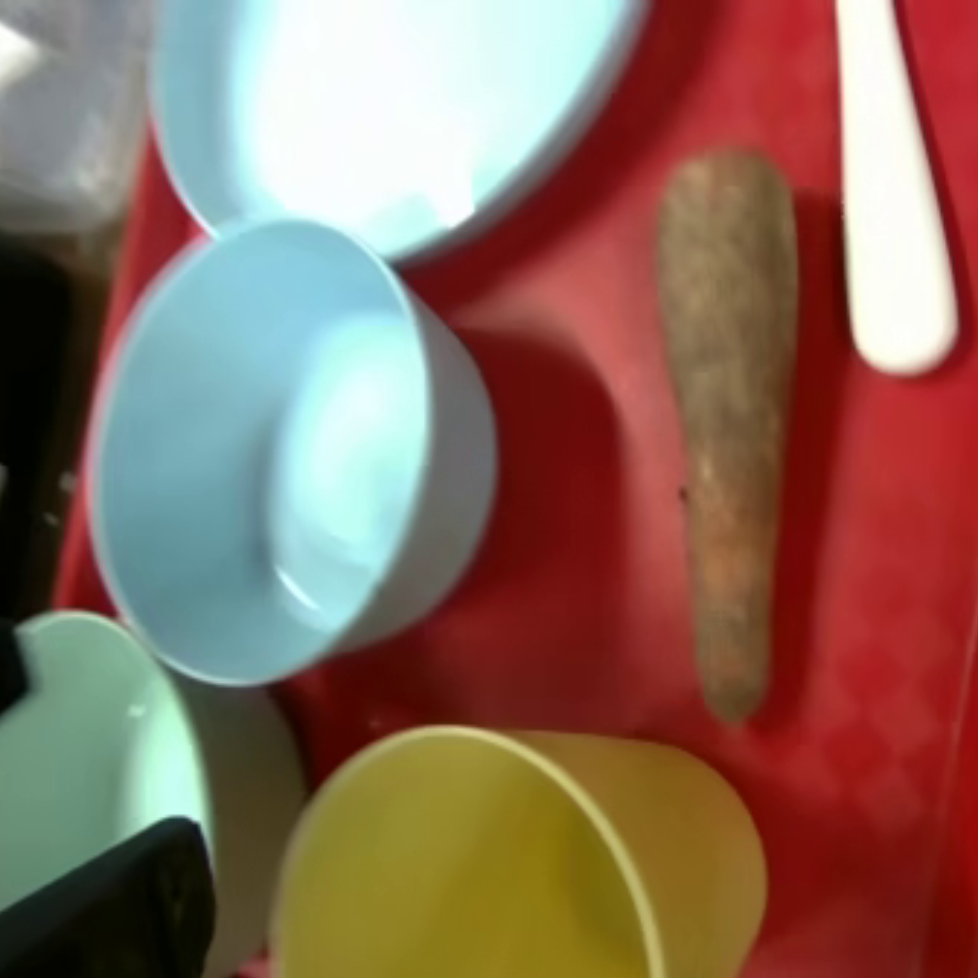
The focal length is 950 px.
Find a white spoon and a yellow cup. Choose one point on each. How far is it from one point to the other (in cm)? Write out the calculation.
White spoon: at (889, 176), depth: about 20.9 cm
Yellow cup: at (525, 892), depth: about 20.2 cm
Difference in the image plane: about 17.6 cm
Depth difference = 20.9 - 20.2 = 0.7 cm
Total distance = sqrt(difference in the image plane^2 + depth difference^2) = sqrt(17.6^2 + 0.7^2) = 17.6 cm
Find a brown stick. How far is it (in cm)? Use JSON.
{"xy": [732, 423], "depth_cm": 20.1}
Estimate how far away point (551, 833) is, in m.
0.210
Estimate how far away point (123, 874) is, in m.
0.078
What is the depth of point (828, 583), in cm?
21.1
